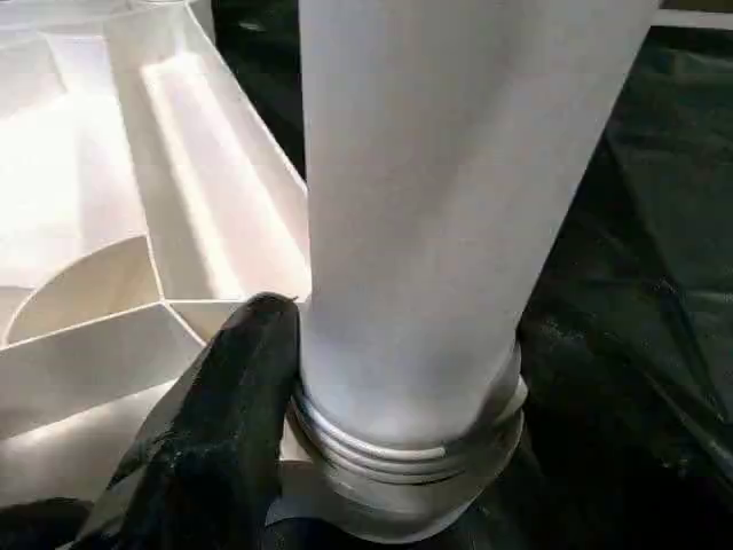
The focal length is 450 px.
> Depth comparison between the surface at [387, 455] and the surface at [290, 30]: which is farther?
the surface at [290, 30]
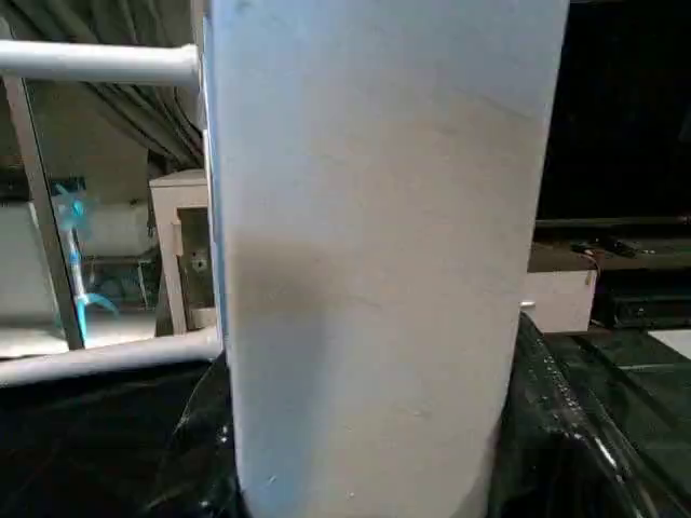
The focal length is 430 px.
> Depth comparison between the surface at [154, 450] and the surface at [185, 358]: which is farther?
the surface at [185, 358]
